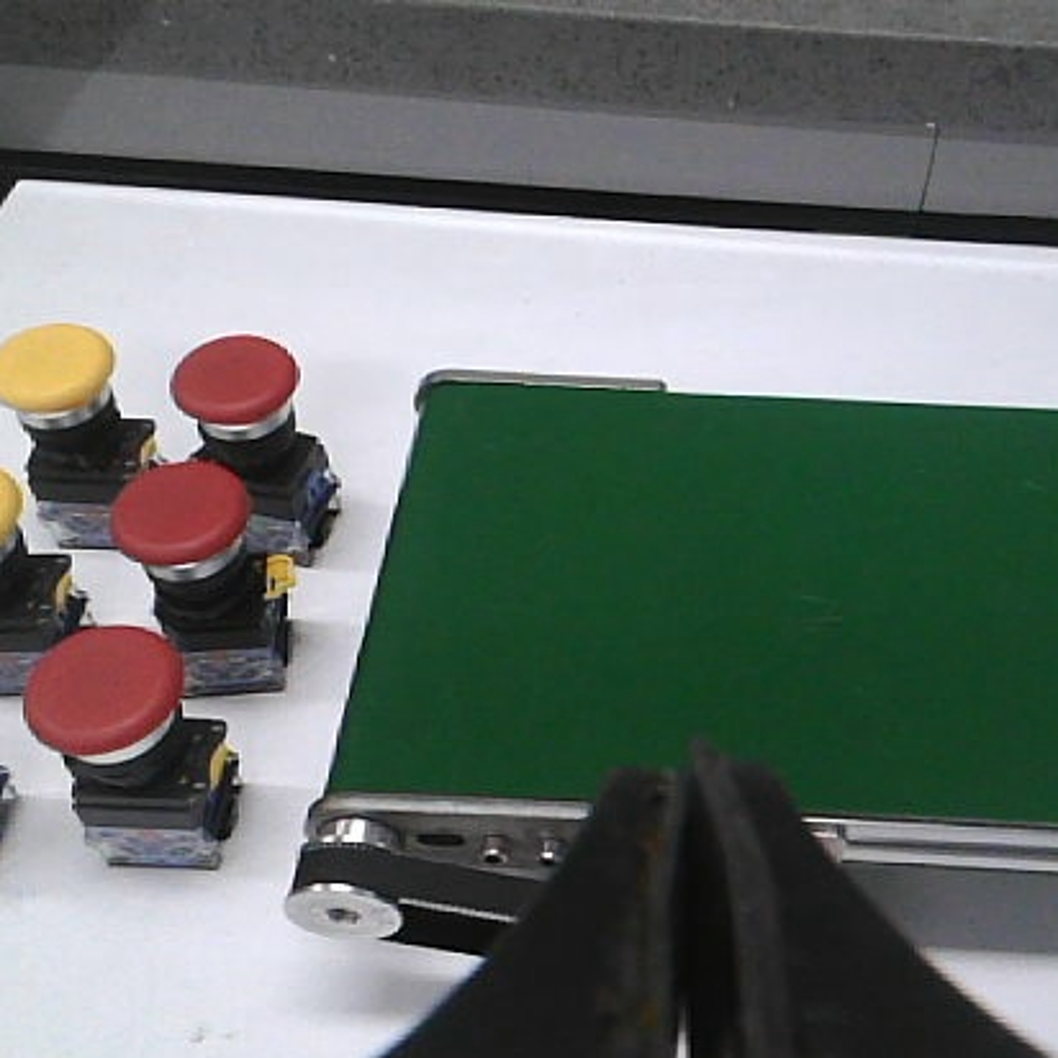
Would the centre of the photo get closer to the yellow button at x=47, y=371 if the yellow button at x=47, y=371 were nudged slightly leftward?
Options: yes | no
no
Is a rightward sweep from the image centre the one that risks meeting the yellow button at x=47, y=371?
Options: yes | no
no
